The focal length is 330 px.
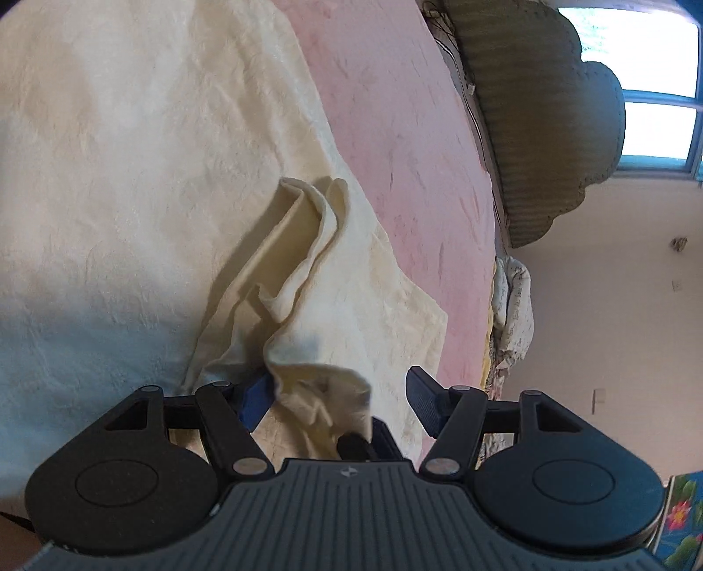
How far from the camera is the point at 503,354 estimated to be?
1.149 metres

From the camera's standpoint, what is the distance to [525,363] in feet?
6.199

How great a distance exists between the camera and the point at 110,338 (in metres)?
0.088

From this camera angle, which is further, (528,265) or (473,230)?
(528,265)

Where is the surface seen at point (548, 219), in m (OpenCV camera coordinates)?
(1.345, -0.511, 1.877)

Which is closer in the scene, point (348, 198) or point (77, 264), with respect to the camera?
point (77, 264)

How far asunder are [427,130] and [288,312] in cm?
36.7

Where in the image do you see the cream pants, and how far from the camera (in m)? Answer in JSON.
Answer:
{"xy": [132, 176], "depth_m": 0.094}

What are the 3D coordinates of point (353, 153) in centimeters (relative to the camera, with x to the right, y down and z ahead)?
(0.4, -10.8, 23.3)

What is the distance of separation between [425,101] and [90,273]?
45.9 cm

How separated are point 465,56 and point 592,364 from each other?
1.914 meters

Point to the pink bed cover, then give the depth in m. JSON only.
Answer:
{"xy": [418, 154], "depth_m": 0.359}

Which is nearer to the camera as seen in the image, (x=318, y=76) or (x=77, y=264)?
(x=77, y=264)

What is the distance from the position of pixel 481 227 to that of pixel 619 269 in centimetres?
194.5

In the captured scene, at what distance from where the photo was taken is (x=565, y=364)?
5.749 feet

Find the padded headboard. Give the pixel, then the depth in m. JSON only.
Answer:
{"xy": [549, 110], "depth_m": 1.175}

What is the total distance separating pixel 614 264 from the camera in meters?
1.793

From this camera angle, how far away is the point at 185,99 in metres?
0.104

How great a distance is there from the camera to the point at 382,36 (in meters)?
0.283

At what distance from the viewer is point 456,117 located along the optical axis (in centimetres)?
57.4
